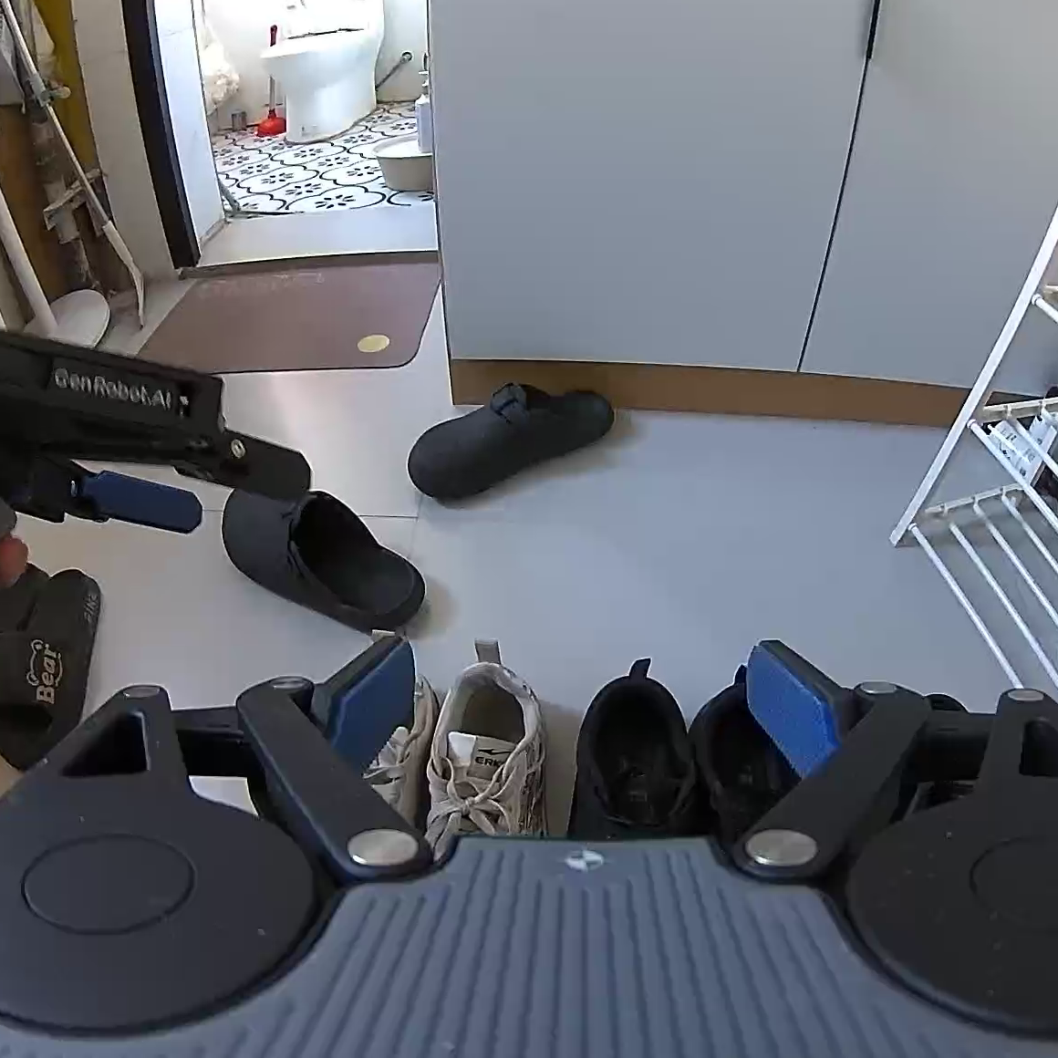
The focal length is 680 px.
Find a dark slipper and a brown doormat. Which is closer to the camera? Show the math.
Dark slipper: pixel (525, 426), depth ≈ 85.2 cm
Brown doormat: pixel (353, 315), depth ≈ 118.2 cm
Compare the depths: 85.2 < 118.2
Answer: dark slipper
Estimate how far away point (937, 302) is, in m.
0.846
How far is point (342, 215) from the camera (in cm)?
148.7
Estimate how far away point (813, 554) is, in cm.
82.6
